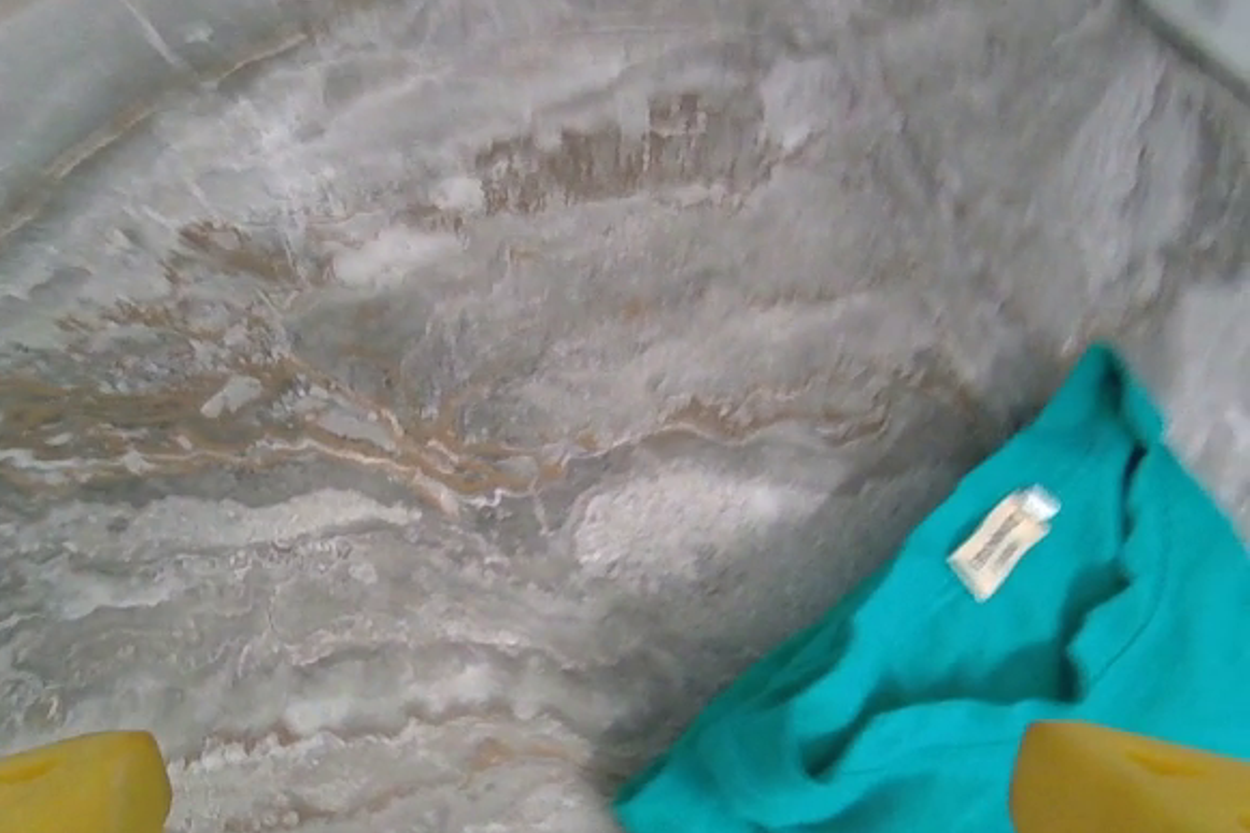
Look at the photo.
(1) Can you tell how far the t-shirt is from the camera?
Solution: 22.3cm.
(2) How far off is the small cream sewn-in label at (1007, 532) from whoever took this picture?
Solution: 25.7cm.
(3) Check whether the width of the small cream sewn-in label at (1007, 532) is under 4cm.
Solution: Yes.
